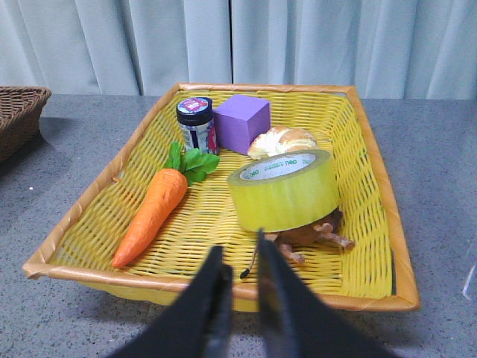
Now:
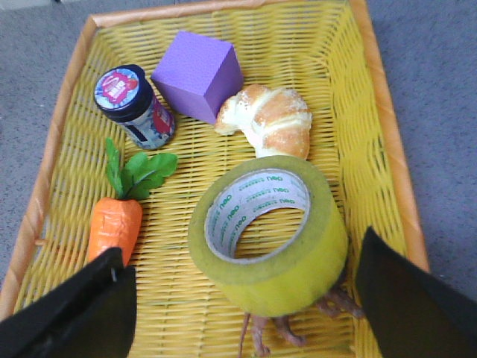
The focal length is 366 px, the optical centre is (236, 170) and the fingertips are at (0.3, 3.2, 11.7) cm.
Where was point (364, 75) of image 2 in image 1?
[355, 126]
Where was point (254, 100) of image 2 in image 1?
[280, 131]
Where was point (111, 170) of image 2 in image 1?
[171, 158]
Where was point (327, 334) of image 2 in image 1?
[320, 268]
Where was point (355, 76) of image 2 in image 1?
[349, 130]
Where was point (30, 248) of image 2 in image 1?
[109, 179]
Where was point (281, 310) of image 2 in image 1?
[288, 220]
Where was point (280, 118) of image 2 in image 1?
[297, 139]
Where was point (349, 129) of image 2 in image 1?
[344, 159]
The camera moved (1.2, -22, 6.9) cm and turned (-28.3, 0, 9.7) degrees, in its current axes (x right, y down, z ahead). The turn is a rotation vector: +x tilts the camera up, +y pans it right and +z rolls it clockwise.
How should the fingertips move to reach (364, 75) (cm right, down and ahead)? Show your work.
Match in image 1: (355, 126)
Lens distortion: small
Corrected for the turn = (355, 126) rotated by (28.3, 0, -9.7) degrees = (353, -114)
Shift in y = -114 - 75 = -189 px
Pixels from centre = -114 - 170 = -284 px
Depth = (focal length · move down - pixels from centre · move ahead) / shift = (366 · (-22) - (-284) · 6.9) / (-189) = (-8052 - (-1959.6)) / (-189) = -6092.4 / (-189) = 32.2 cm
Right of the camera = (x - centre x) · depth / focal length = (364 - 236) · 32.2 / 366 = 11.3 cm
Down from the camera = (y - centre y) · depth / focal length = (75 - 170) · 32.2 / 366 = -8.4 cm
Offset = (right, down, depth) - fingertips = (11.3, -8.4, 32.2) - (0.3, 3.2, 11.7) = (11.0, -11.6, 20.5) cm
Would closing now pinch that exact spot? no
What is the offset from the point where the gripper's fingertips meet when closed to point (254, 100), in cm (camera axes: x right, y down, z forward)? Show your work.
Match in image 1: (280, 131)
Lens distortion: small
Corrected for the turn = (280, 131) rotated by (28.3, 0, -9.7) degrees = (263, -89)
Shift in y = -89 - 100 = -189 px
Pixels from centre = -89 - 170 = -259 px
Depth = (focal length · move down - pixels from centre · move ahead) / shift = (366 · (-22) - (-259) · 6.9) / (-189) = (-8052 - (-1787.1)) / (-189) = -6264.9 / (-189) = 33.1 cm
Right of the camera = (x - centre x) · depth / focal length = (254 - 236) · 33.1 / 366 = 1.6 cm
Down from the camera = (y - centre y) · depth / focal length = (100 - 170) · 33.1 / 366 = -6.3 cm
Offset = (right, down, depth) - fingertips = (1.6, -6.3, 33.1) - (0.3, 3.2, 11.7) = (1.3, -9.5, 21.4) cm
Would closing now pinch that exact spot? no
